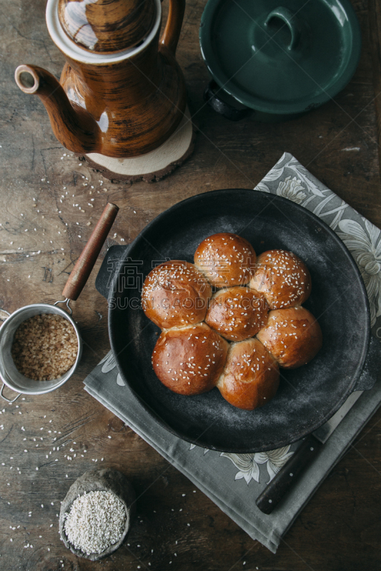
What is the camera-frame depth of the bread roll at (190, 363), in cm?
83.9
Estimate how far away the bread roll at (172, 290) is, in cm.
84.6
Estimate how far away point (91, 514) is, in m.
0.871
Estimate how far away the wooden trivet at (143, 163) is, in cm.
90.5
